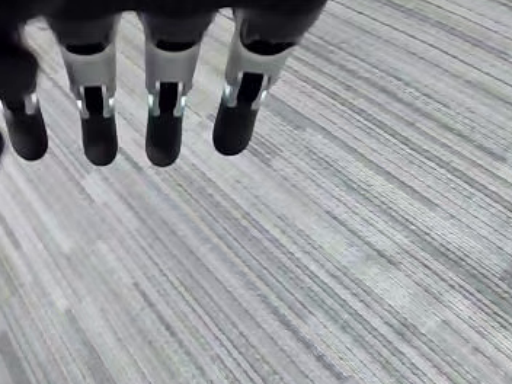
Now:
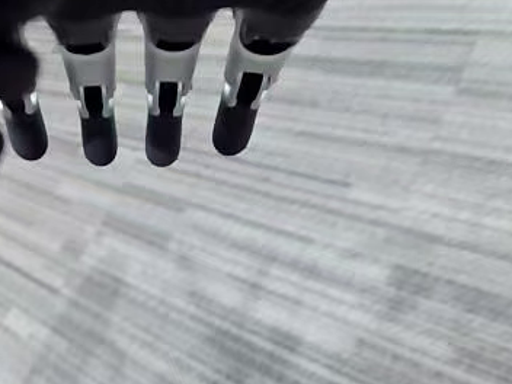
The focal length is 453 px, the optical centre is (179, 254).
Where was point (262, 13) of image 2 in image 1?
on the gripper
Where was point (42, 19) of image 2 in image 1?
on the gripper
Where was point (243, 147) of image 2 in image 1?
on the gripper
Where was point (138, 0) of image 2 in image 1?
on the gripper
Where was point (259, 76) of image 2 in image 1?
on the gripper
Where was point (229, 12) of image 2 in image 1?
on the gripper
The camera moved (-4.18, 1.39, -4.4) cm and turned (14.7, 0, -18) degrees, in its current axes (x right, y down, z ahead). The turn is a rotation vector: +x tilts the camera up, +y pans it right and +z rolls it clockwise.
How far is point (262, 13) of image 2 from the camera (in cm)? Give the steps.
Match in image 1: it moves with the camera, so can't triangulate
Depth ≈ 8.3 cm
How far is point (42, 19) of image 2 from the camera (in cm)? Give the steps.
Match in image 1: it moves with the camera, so can't triangulate
Depth ≈ 9.0 cm
